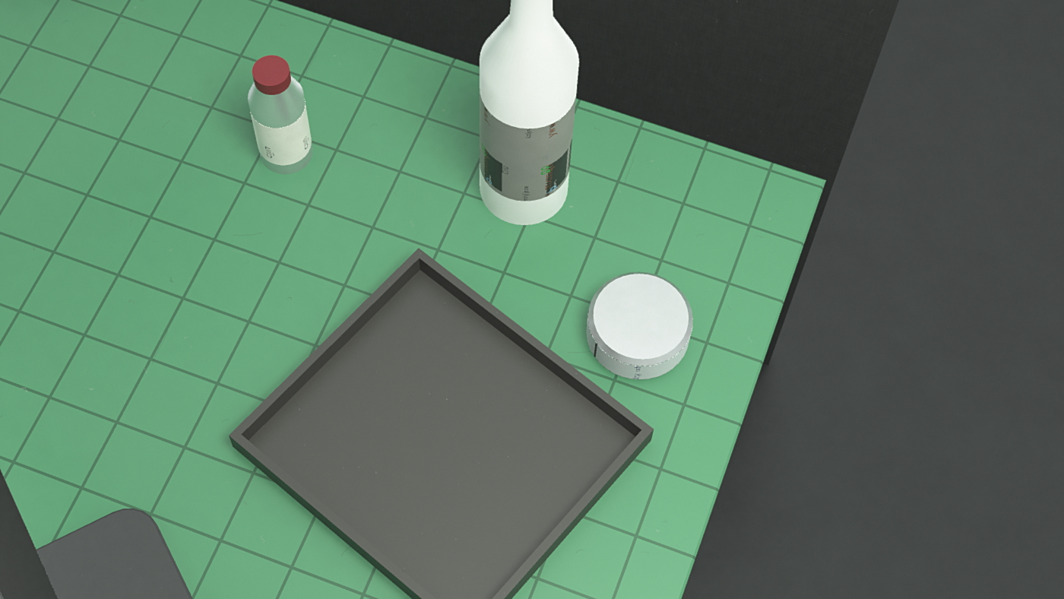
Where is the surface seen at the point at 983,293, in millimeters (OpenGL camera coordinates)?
(657, 9, -2452)

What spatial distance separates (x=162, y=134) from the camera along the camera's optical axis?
1.468 m

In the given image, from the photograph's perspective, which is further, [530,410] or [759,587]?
[759,587]

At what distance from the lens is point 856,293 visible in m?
2.446

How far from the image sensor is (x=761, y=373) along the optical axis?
2.384 m

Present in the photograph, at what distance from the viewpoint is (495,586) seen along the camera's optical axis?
128.6 centimetres

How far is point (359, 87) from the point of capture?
4.906ft

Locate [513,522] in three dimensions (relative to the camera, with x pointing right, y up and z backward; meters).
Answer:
(-0.014, -0.173, -1.310)

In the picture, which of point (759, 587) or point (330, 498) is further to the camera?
point (759, 587)

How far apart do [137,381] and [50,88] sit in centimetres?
30.2

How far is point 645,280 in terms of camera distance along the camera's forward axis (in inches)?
54.11

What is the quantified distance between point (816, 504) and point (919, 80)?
2.399 ft

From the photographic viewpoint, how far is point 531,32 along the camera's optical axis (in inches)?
48.38

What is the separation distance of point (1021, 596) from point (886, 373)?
35.7 cm

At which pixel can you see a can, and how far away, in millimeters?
(639, 325), 1355 millimeters

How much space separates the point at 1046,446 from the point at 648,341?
1186mm

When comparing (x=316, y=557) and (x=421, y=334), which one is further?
(x=421, y=334)

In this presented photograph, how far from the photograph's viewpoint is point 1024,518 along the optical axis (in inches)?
90.33
